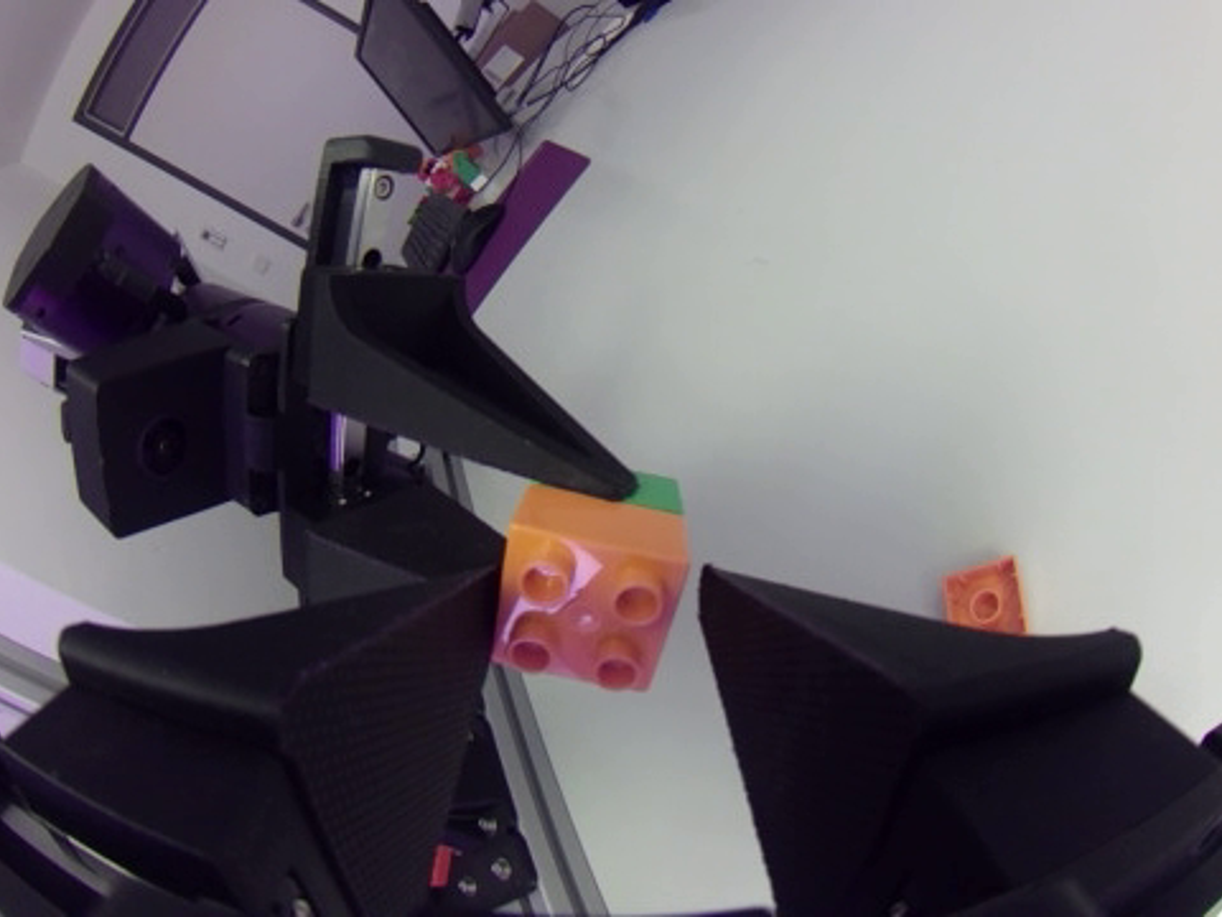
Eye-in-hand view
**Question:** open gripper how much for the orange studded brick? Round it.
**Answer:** approx. 3 cm

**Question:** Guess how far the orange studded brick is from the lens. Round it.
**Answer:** approx. 10 cm

